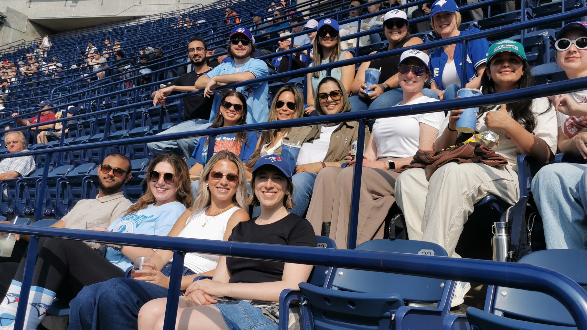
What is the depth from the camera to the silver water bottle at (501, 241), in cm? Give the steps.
Opposite edges: (501, 221), (499, 261)
Real span across the view ≈ 17.6 cm
Span in pixels = sqrt((501 - 499)^2 + (261 - 221)^2) = 40 px
Focal length ≈ 510 px
Depth = focal length * real span / span in pixels = 510 * 17.6 / 40 = 224.4 cm
